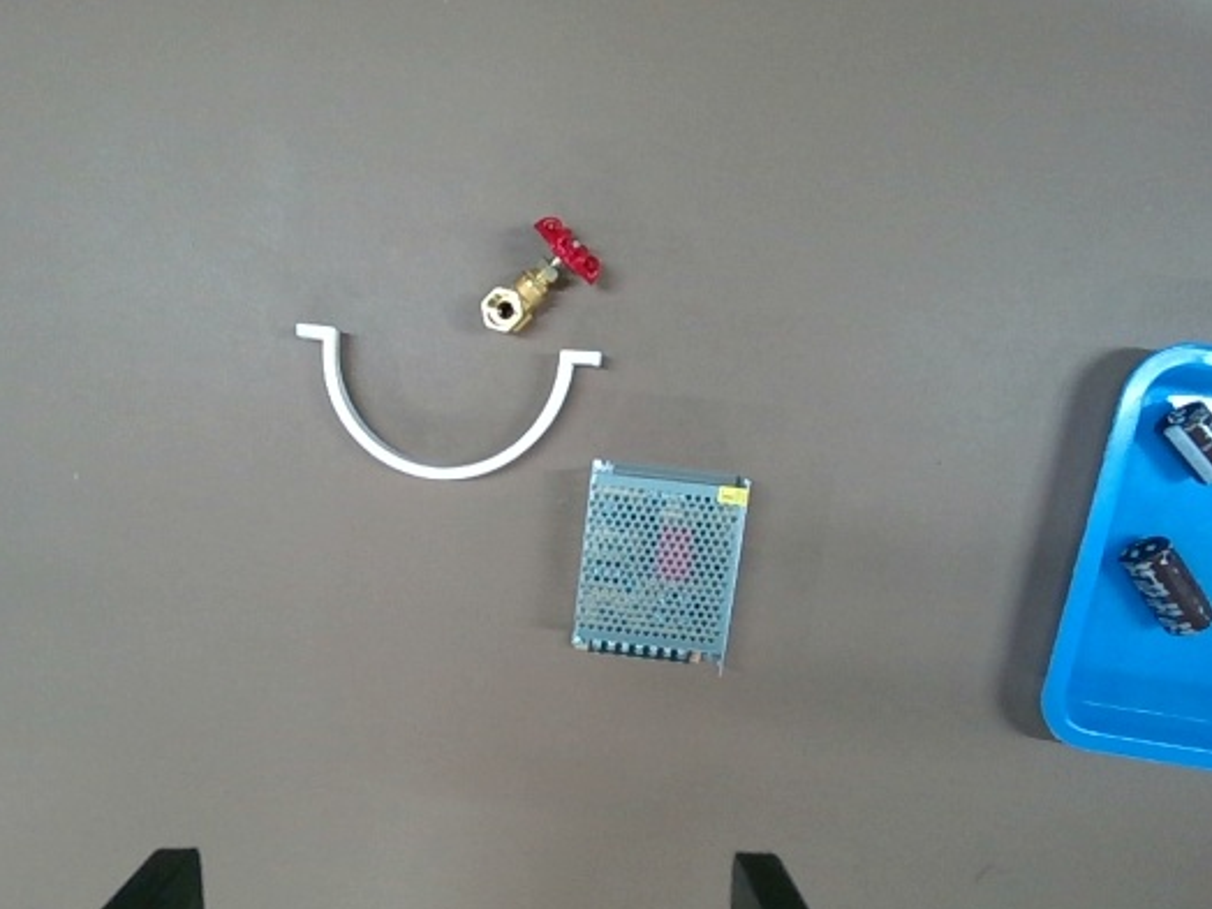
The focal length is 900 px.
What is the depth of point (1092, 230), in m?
0.56
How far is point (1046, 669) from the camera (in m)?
0.58
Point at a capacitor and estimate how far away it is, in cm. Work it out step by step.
Position in the image: (1155, 565)
Edges: (1139, 541), (1197, 632)
Size in pixels = √((1197 - 1139)² + (632 - 541)²) = 108 px
Actual size ≈ 6.9 cm
Depth = focal length · actual size / size in pixels = 900 · 6.9 / 108 = 57.5 cm
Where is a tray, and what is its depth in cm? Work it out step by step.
Position in the image: (1134, 690)
Edges: (1148, 361), (1148, 757)
Size in pixels = 757 - 361 = 396 px
Actual size ≈ 25.6 cm
Depth = focal length · actual size / size in pixels = 900 · 25.6 / 396 = 58.2 cm
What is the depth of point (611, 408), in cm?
59.6
